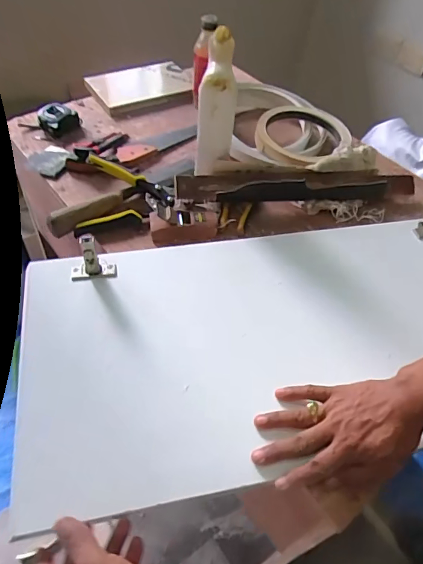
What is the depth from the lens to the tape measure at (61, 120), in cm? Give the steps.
Edge pixels: (37, 120), (80, 120)
Actual span parallel to the image plane ≈ 8.9 cm
Span in the image = 80 - 37 = 43 px
Focal length ≈ 430 px
Distance = focal length · actual span / span in the image = 430 · 8.9 / 43 = 89.0 cm
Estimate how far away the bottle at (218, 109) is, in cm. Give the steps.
Edge pixels: (219, 26), (211, 174)
Actual span parallel to the image plane ≈ 23.4 cm
Span in the image = √((219 - 211)² + (174 - 26)²) = 148 px
Distance = focal length · actual span / span in the image = 430 · 23.4 / 148 = 68.0 cm
